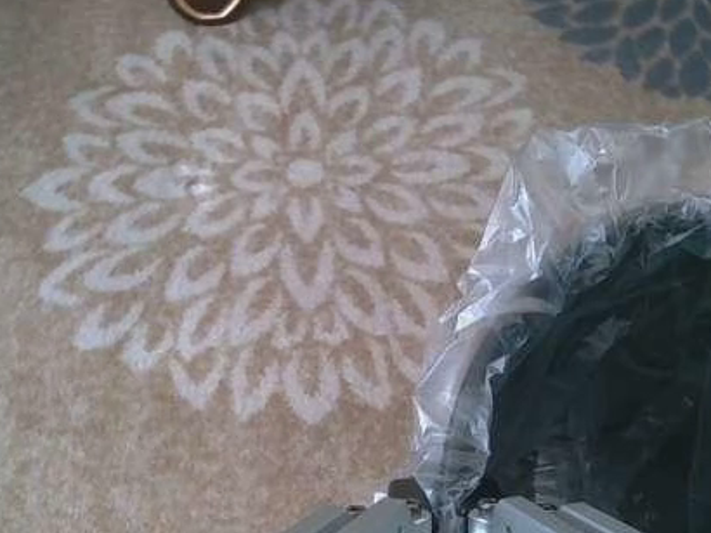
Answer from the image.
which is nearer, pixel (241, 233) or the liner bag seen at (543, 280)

Closer: the liner bag seen at (543, 280)

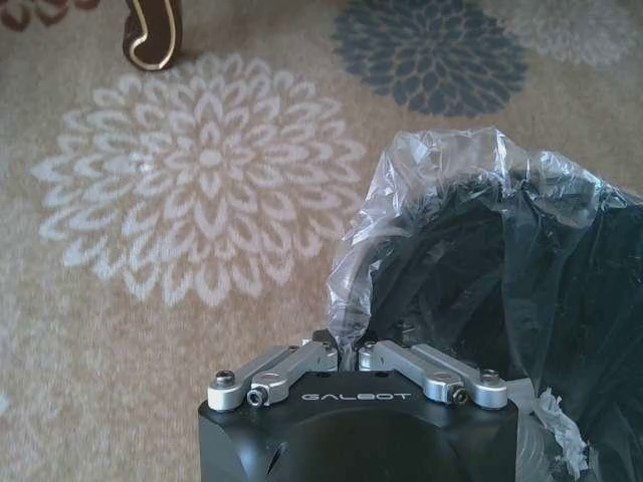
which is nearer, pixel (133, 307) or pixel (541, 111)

Closer: pixel (133, 307)

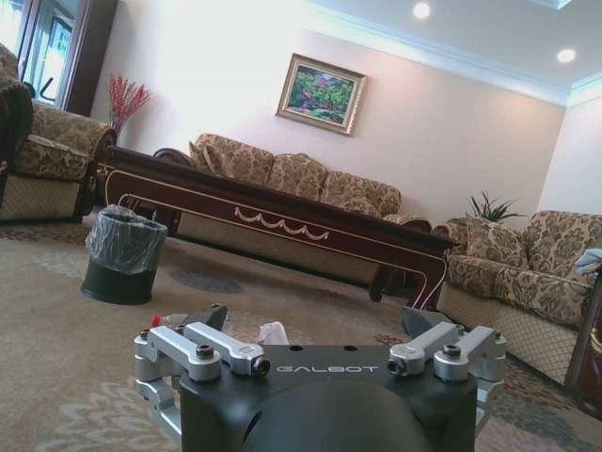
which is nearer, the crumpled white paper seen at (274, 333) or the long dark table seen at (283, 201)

Closer: the crumpled white paper

